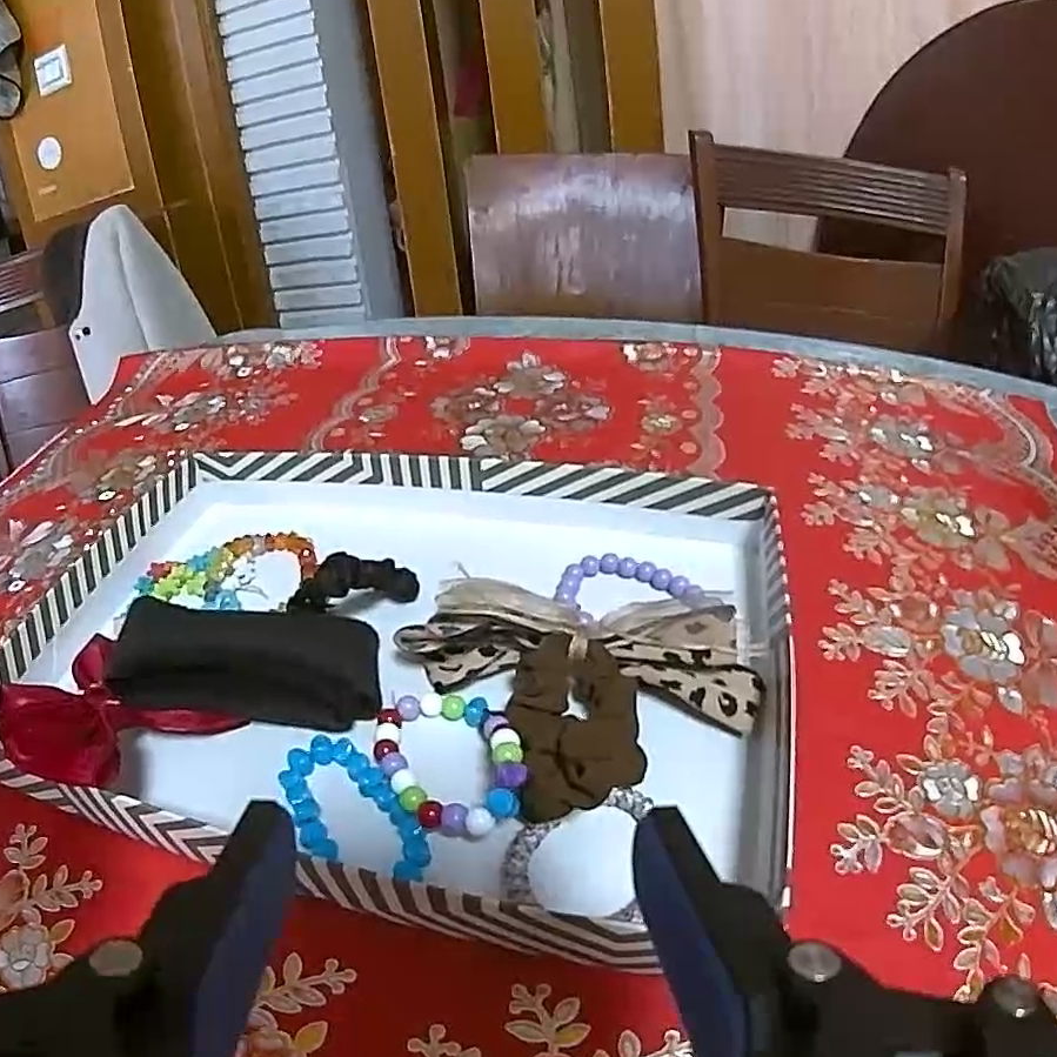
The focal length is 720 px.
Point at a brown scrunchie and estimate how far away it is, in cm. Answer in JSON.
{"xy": [577, 760], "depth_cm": 21.5}
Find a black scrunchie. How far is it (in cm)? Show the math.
Location: (342, 574)
Edges: (300, 584), (412, 573)
Apparent size = √((412 − 300)² + (584 − 573)²) = 113 px
Real size ≈ 5.1 cm
Distance from the camera = focal length × real size ÷ apparent size = 720 × 5.1 ÷ 113 = 32.5 cm
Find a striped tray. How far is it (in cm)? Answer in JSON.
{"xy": [603, 940], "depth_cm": 17.9}
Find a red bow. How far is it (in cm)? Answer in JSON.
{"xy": [54, 733], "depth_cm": 23.3}
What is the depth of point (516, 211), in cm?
92.7
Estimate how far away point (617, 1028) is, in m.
0.18
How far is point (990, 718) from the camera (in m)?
0.24
